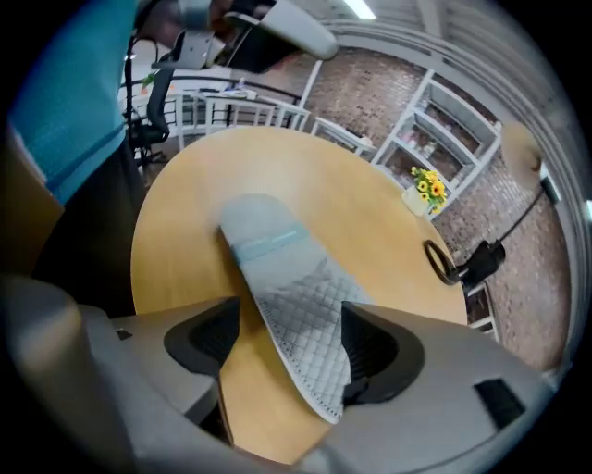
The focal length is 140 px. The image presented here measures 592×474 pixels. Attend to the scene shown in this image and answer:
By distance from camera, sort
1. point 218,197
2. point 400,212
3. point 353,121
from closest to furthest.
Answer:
point 218,197 → point 400,212 → point 353,121

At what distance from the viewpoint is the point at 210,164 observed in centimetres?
22.4

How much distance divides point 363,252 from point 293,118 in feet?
11.78

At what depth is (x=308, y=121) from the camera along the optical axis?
8.875ft

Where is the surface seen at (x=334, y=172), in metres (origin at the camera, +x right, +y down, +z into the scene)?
(0.120, -0.177, 0.382)

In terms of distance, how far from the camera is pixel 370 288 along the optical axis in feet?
0.59

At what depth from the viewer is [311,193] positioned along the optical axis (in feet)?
0.88

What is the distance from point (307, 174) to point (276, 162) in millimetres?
78

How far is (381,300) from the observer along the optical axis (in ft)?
0.56

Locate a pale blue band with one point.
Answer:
(264, 245)

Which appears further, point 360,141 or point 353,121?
point 353,121

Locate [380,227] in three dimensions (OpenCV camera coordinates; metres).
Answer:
(0.200, -0.013, 0.290)

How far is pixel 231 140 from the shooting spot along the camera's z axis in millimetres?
309

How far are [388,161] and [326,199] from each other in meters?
2.51

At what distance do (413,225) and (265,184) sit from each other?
50.1 cm

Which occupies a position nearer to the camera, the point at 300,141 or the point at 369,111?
the point at 300,141

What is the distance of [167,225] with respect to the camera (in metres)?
0.14

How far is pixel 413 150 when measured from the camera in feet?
3.83
